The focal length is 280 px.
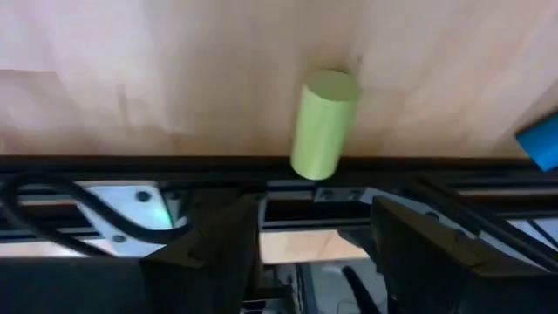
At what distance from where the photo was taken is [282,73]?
15.1 cm

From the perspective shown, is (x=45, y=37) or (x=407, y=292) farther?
(x=45, y=37)

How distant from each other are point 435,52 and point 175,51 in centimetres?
13.5

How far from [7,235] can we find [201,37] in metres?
0.185

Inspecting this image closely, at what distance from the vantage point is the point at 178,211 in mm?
190

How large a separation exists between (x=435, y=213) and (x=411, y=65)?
0.311 feet

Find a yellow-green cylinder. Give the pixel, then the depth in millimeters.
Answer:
(323, 122), 149 millimeters

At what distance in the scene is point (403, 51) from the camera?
148 millimetres

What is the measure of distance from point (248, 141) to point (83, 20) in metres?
0.103

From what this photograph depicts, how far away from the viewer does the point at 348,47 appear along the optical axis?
0.144 m

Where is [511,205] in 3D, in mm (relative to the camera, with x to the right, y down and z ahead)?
(181, 36, 220)

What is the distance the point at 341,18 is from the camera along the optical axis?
0.132 m

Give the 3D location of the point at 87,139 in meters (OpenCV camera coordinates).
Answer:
(-0.117, -0.013, 0.169)

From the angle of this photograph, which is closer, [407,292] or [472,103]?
[407,292]

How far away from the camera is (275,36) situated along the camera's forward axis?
13.6 cm

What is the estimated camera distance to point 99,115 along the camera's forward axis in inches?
6.19

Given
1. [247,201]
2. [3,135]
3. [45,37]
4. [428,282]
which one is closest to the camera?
[428,282]

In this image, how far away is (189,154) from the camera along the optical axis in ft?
0.615
